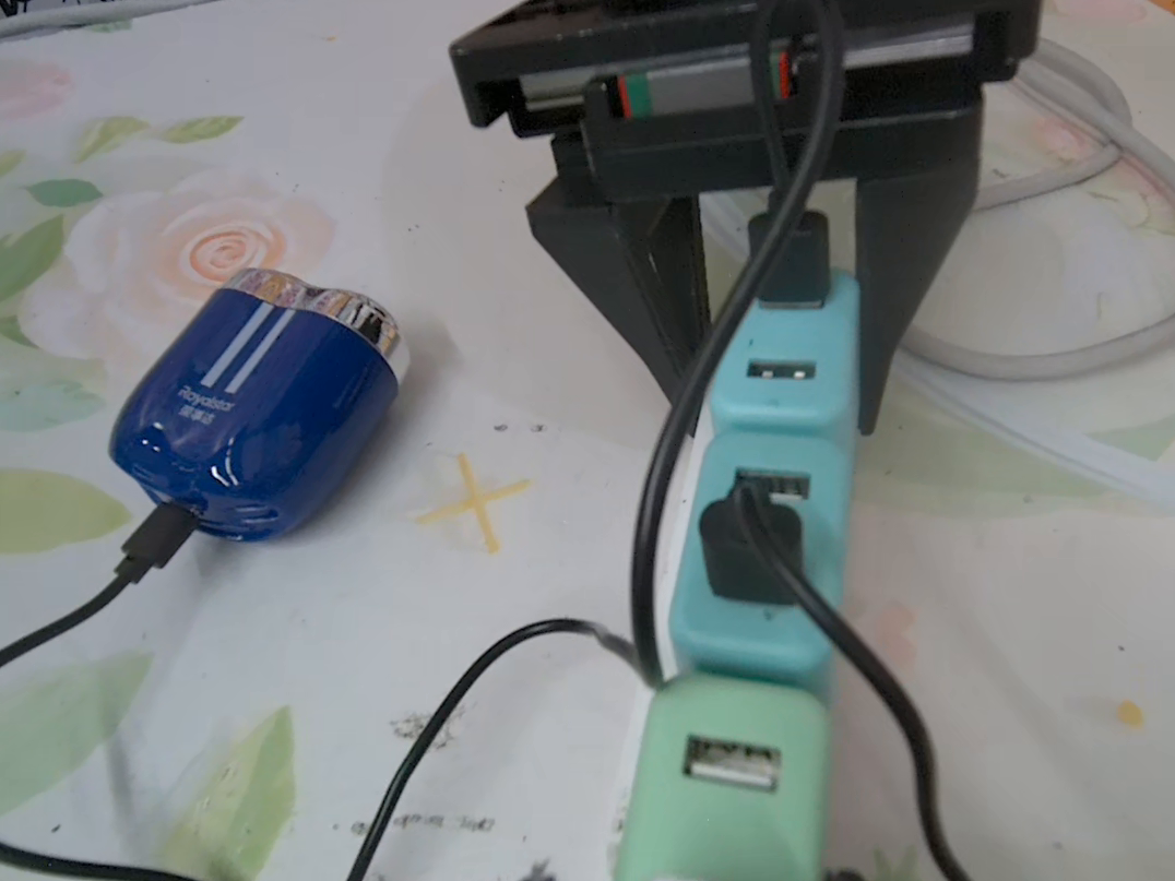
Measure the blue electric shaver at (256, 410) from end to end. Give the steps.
Real size ≈ 6.5 cm
Edge pixels: (186, 508), (344, 290)
Apparent size = √((344 - 186)² + (508 - 290)²) = 269 px
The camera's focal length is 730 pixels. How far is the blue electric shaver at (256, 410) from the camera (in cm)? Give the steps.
Depth = focal length × real size / apparent size = 730 × 6.5 / 269 = 17.6 cm
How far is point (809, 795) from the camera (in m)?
0.092
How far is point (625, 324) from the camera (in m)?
0.175
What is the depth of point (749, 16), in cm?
12.1
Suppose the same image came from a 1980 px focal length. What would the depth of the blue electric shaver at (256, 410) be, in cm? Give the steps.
Depth = focal length × real size / apparent size = 1980 × 6.5 / 269 = 47.8 cm
